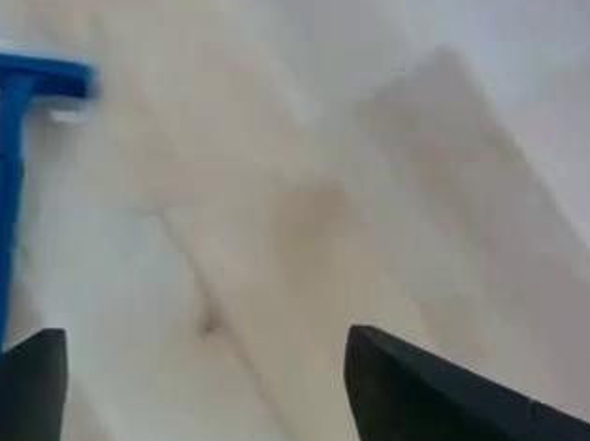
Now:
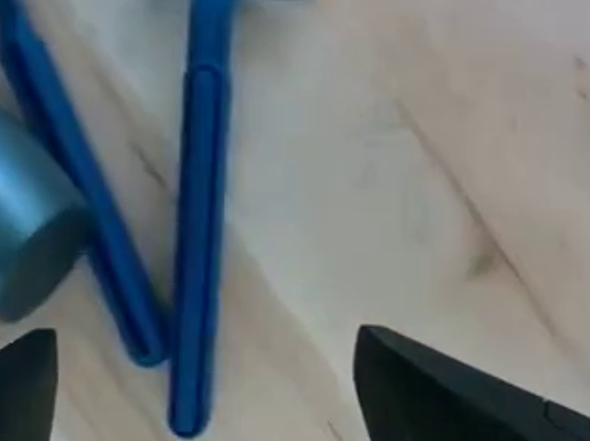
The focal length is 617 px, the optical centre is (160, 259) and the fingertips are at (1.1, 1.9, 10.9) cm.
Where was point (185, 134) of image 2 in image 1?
out of view
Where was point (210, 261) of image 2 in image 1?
out of view
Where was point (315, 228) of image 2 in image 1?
[86, 288]
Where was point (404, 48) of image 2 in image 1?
[159, 158]
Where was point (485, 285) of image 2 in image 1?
[210, 341]
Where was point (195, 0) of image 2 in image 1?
out of view
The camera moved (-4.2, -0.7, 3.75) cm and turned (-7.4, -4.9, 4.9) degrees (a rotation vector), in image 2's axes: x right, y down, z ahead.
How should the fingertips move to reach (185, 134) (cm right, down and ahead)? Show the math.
Same point in image 1: out of view, so can't triangulate
Depth by eye ≈ 13.4 cm
Right of the camera = (x - centre x) · depth / focal length = (185 - 160) · 13.4 / 617 = 0.5 cm
Down from the camera = (y - centre y) · depth / focal length = (134 - 259) · 13.4 / 617 = -2.7 cm
Offset = (right, down, depth) - fingertips = (0.5, -2.7, 13.4) - (1.1, 1.9, 10.9) = (-0.6, -4.6, 2.5) cm
If I closed now, would that point be between the fingertips? no
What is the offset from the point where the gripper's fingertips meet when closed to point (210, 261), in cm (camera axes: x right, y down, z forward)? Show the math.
Same point in image 1: out of view, so can't triangulate
Depth by eye ≈ 13.9 cm
Right of the camera = (x - centre x) · depth / focal length = (210 - 160) · 13.9 / 617 = 1.1 cm
Down from the camera = (y - centre y) · depth / focal length = (261 - 259) · 13.9 / 617 = 0.0 cm
Offset = (right, down, depth) - fingertips = (1.1, 0.0, 13.9) - (1.1, 1.9, 10.9) = (0.0, -1.9, 3.0) cm
If I closed now, would that point be between the fingertips? no
